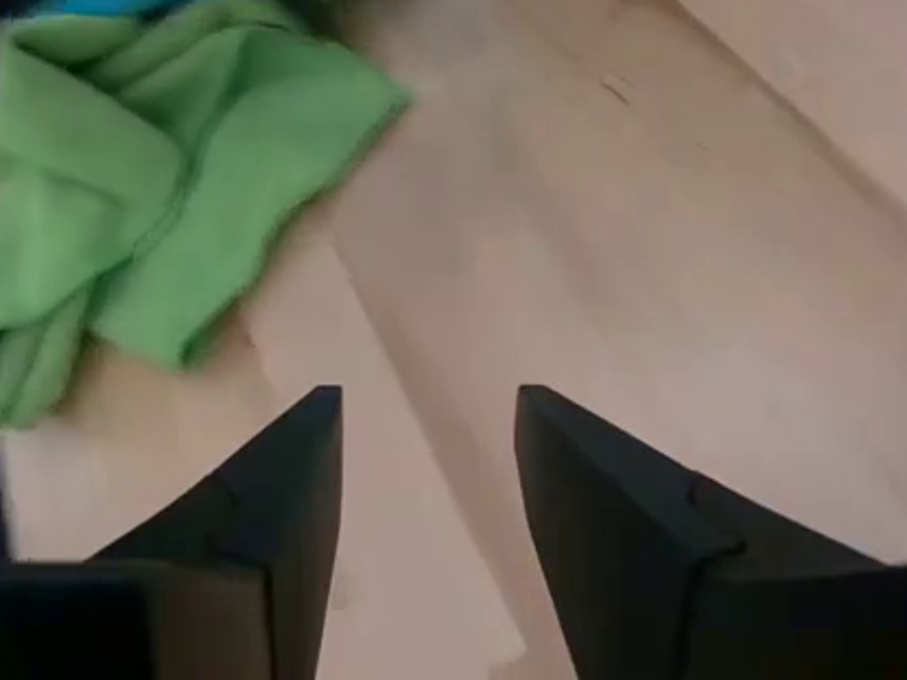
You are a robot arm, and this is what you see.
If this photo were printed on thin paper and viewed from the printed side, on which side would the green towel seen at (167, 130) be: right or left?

Left.

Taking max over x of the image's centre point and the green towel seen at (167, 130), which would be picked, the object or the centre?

The centre.

